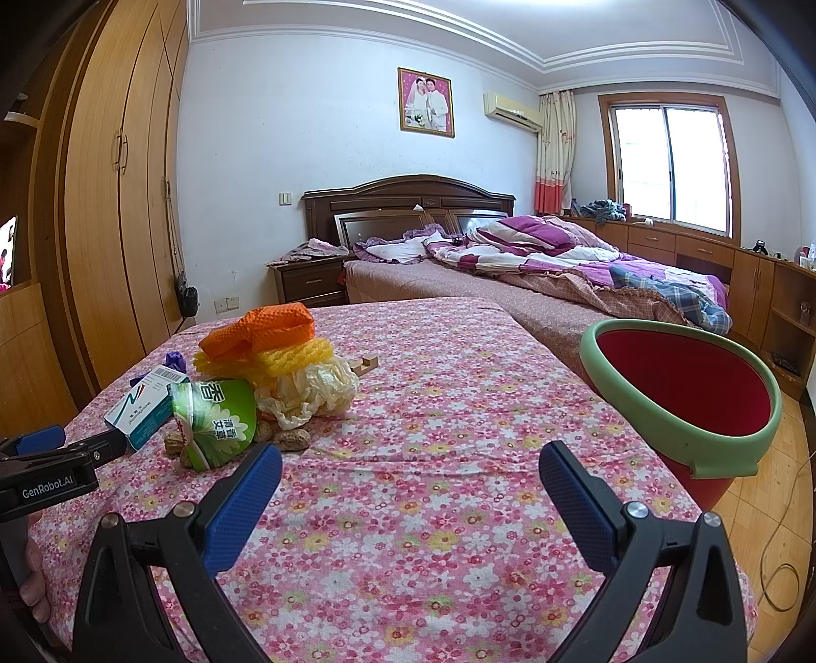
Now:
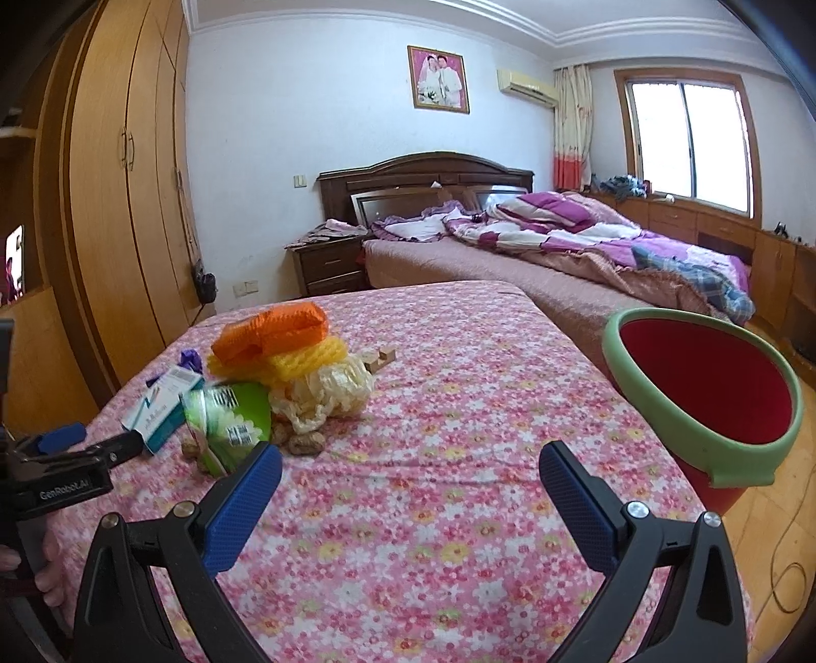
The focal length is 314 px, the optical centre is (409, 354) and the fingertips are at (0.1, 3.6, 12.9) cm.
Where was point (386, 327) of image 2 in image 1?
[369, 337]
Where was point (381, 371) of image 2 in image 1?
[364, 376]
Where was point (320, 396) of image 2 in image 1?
[306, 394]
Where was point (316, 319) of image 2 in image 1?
[306, 317]
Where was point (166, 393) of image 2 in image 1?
[151, 390]
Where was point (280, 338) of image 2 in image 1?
[270, 334]
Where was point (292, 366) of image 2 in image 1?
[281, 362]
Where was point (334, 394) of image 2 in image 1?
[320, 392]
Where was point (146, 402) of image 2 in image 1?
[130, 398]
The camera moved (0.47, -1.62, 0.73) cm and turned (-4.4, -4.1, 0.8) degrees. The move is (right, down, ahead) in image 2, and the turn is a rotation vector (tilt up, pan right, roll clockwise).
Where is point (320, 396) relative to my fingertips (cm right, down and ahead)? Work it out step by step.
Same point in image 1: (306, 394)
Lens distortion: small
Corrected for the turn = (306, 394) rotated by (4.4, 4.1, -0.8) degrees = (331, 370)
Shift in y = 370 - 396 = -26 px
Pixels from centre = 370 - 354 = 16 px
Depth = (focal length × move down - pixels from centre × move ahead) / shift = (314 × (-1.62) - 16 × 0.73) / (-26) = (-508.68 - 11.68) / (-26) = -520.36 / (-26) = 20.0 cm
Right of the camera ≈ -5.9 cm
Down from the camera ≈ 2.8 cm
Offset = (right, down, depth) - fingertips = (-5.9, 2.8, 20.0) - (0.1, 3.6, 12.9) = (-6.0, -0.8, 7.1) cm
Would the fingertips close on that exact spot? no
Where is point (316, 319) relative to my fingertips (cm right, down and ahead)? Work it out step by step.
Same point in image 1: (306, 317)
Lens distortion: small
Corrected for the turn = (306, 317) rotated by (4.4, 4.1, -0.8) degrees = (329, 295)
Shift in y = 295 - 319 = -24 px
Pixels from centre = 295 - 354 = -59 px
Depth = (focal length × move down - pixels from centre × move ahead) / shift = (314 × (-1.62) - (-59) × 0.73) / (-24) = (-508.68 - (-43.07)) / (-24) = -465.61 / (-24) = 19.4 cm
Right of the camera ≈ -5.9 cm
Down from the camera ≈ -2.3 cm
Offset = (right, down, depth) - fingertips = (-5.9, -2.3, 19.4) - (0.1, 3.6, 12.9) = (-6.0, -5.9, 6.5) cm
Would the fingertips close on that exact spot? no
